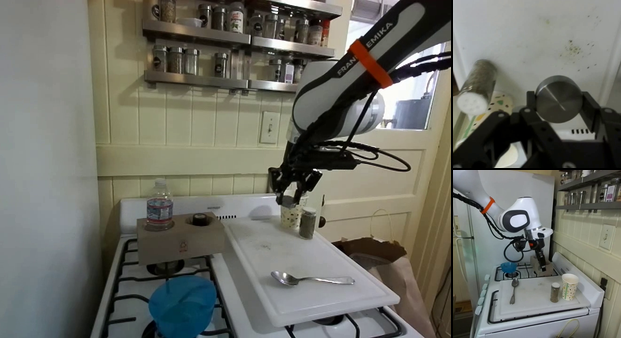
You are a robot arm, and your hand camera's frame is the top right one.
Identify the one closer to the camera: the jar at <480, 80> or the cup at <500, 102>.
That's the jar.
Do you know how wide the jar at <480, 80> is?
Somewhere near 4 centimeters.
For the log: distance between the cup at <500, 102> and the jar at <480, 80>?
Somewhere around 7 centimeters.
